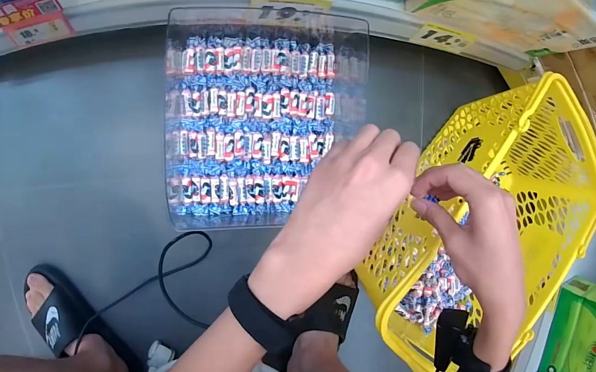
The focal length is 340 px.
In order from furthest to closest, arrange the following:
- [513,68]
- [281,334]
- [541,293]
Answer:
1. [513,68]
2. [541,293]
3. [281,334]

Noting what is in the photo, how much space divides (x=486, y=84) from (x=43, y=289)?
3.030 feet

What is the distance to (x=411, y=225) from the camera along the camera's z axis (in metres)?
0.461

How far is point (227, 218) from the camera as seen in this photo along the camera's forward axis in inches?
19.88

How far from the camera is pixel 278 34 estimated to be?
47.7 cm

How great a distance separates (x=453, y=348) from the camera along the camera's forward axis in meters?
0.292

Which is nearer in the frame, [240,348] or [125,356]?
[240,348]

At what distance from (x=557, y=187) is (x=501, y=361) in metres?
0.475

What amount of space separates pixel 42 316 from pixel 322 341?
47.9 cm

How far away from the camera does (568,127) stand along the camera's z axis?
0.531 meters

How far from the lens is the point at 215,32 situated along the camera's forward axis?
458mm

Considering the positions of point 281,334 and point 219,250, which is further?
point 219,250

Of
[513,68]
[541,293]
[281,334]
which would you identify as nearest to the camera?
[281,334]

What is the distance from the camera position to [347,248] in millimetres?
249

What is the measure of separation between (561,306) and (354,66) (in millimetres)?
679

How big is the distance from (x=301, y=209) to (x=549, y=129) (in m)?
0.495

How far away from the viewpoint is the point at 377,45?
25.59 inches

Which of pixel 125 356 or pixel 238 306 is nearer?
pixel 238 306

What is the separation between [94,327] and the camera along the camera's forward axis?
47.1 cm

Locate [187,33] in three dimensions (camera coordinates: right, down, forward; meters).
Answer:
(-0.160, -0.227, 0.447)

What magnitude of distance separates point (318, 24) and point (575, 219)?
568mm

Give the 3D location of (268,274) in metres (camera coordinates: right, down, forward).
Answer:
(-0.022, 0.064, 0.242)

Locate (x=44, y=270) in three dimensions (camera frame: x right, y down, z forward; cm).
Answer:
(-44.7, 13.1, 46.4)
